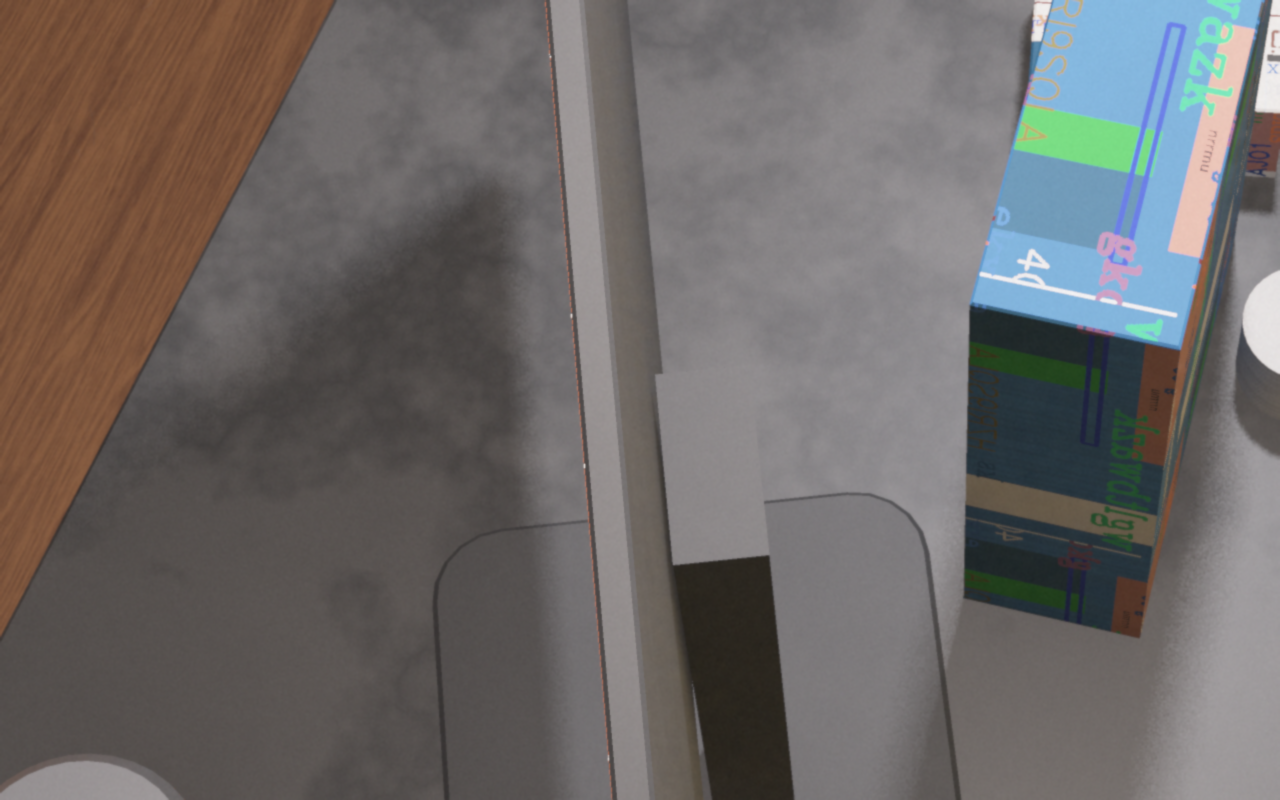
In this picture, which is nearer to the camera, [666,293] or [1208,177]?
[1208,177]

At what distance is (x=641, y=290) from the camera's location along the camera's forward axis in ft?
3.137

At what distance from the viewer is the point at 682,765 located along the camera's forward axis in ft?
2.848

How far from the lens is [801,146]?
1.294 meters

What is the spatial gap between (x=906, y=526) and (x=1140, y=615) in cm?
8.6

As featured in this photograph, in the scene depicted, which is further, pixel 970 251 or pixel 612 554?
pixel 970 251

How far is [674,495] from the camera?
3.052 ft

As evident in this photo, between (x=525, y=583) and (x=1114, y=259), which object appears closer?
(x=1114, y=259)

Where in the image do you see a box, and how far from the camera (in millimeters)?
(1103, 299), 1014 millimeters

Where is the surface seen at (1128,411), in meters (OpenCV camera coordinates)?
(0.143, 0.003, 1.050)

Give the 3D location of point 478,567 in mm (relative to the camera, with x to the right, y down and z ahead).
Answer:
(-55, 57, 1220)

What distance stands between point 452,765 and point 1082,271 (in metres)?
0.300

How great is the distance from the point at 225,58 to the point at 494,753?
1.069m

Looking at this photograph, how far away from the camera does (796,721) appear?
3.897ft

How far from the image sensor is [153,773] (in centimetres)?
117.3

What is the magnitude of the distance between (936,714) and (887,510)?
0.248ft

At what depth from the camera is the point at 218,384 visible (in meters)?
1.269

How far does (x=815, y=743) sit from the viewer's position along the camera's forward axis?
1184mm
